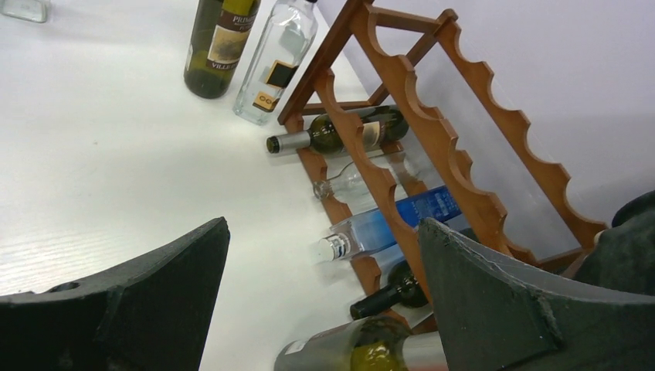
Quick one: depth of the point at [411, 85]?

roughly 397 millimeters

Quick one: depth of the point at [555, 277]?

roughly 83 millimeters

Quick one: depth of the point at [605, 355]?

roughly 54 millimeters

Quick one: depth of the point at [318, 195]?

roughly 540 millimeters

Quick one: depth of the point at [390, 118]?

roughly 648 millimeters

